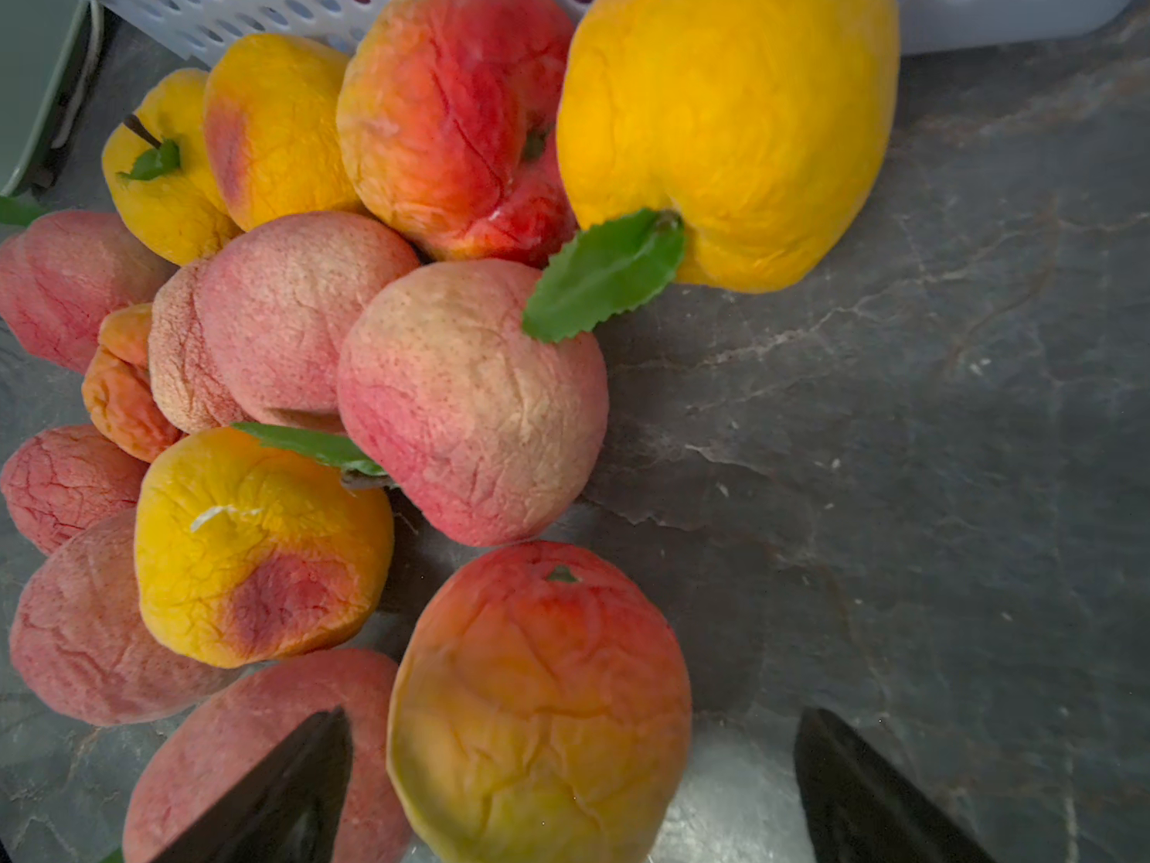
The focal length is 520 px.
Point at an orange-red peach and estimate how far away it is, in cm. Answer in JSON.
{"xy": [535, 717], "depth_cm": 9.0}
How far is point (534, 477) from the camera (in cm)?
11.8
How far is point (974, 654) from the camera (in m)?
0.112
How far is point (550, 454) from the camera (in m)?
0.117
